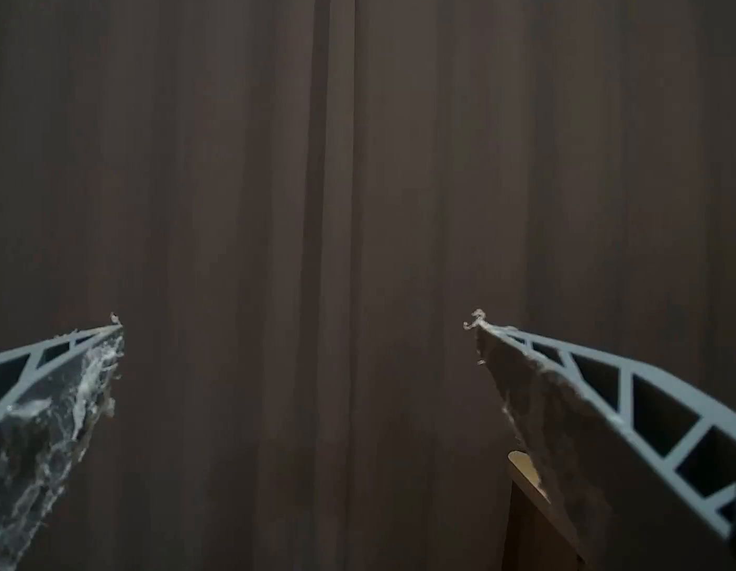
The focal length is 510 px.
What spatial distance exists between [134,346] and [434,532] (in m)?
0.786

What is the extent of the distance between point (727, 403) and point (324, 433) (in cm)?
100.1

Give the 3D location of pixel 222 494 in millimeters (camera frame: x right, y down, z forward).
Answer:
(-315, 469, 1142)

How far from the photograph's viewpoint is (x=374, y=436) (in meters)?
1.133

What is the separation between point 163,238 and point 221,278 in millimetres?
154

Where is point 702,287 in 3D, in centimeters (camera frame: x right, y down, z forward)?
(81.4, 2.1, 123.3)

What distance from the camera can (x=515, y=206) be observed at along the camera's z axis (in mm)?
1115

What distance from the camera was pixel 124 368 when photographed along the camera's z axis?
1.047m

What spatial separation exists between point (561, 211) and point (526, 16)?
0.451m

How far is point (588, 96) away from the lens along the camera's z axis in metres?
1.157

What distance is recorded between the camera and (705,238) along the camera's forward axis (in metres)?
1.226

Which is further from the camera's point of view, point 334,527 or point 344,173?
point 334,527

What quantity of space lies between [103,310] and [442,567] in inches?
37.24

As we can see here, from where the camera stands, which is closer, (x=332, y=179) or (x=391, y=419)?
(x=332, y=179)

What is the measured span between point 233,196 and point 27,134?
1.510 ft

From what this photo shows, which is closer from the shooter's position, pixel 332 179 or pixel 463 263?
pixel 332 179

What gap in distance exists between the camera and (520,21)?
1071 mm

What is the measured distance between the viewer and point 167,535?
44.85 inches

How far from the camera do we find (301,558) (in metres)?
1.190

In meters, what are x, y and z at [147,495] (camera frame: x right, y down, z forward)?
(-0.478, 0.476, 1.115)

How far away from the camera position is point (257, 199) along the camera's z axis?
105.7 centimetres
